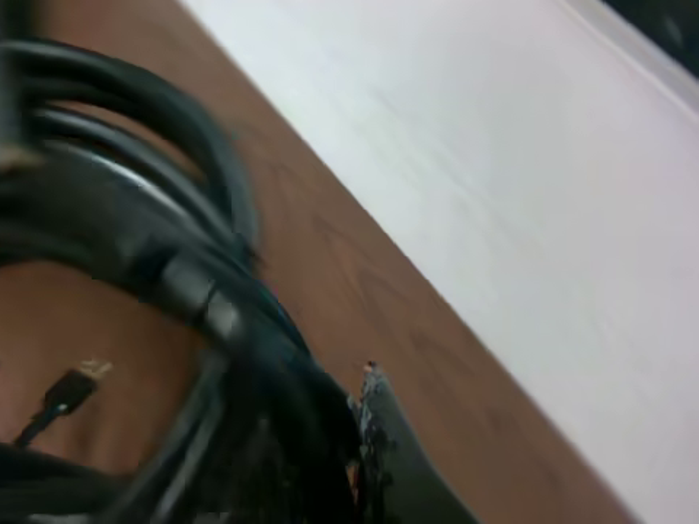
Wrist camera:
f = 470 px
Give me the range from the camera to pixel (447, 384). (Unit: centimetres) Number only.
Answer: 59.9
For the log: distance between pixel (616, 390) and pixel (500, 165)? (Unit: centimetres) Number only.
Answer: 31.5
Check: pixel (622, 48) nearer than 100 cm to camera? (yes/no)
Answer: yes
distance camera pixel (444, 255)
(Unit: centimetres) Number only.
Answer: 67.7
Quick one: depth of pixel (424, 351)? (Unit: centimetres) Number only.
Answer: 61.2
